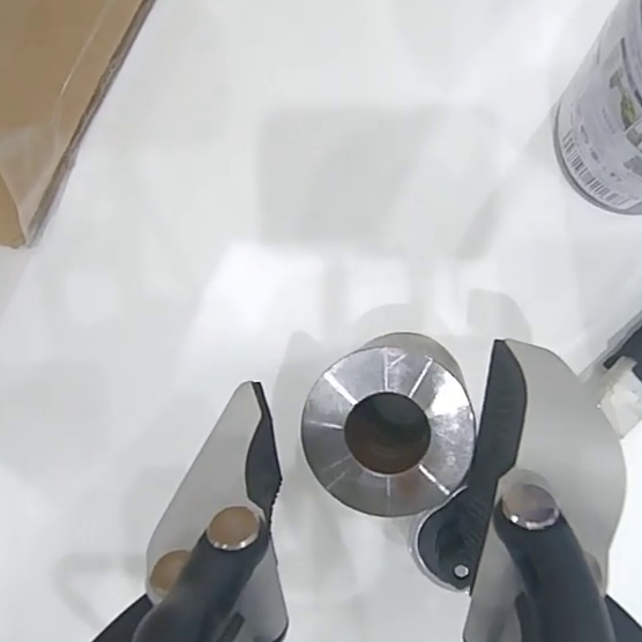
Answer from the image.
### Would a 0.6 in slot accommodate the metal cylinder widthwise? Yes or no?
no

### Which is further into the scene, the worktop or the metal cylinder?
worktop

